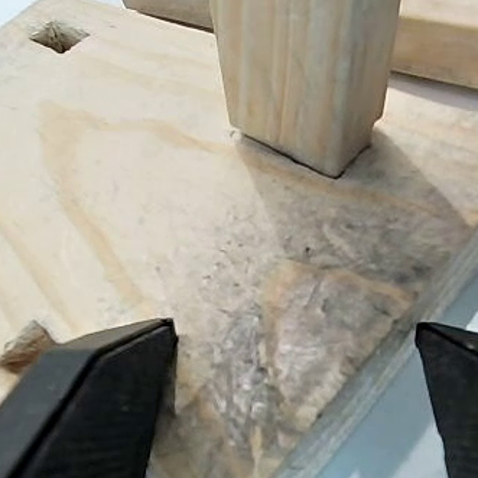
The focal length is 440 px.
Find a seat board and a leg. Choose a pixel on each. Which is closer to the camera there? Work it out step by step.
Seat board: at (81, 202), depth ≈ 12.8 cm
Leg: at (303, 28), depth ≈ 9.4 cm
Depths: 9.4 < 12.8
Closer: leg
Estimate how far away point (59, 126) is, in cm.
14.9
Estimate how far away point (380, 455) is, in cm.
11.0
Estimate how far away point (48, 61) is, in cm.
17.3
